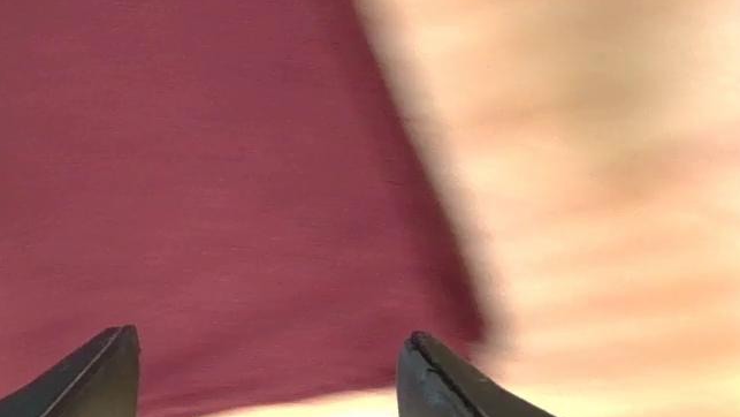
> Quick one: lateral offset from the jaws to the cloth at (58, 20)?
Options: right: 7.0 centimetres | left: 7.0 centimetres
left: 7.0 centimetres
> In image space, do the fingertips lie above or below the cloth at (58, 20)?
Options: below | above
below
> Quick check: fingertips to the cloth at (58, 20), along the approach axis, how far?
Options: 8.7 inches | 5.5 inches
5.5 inches
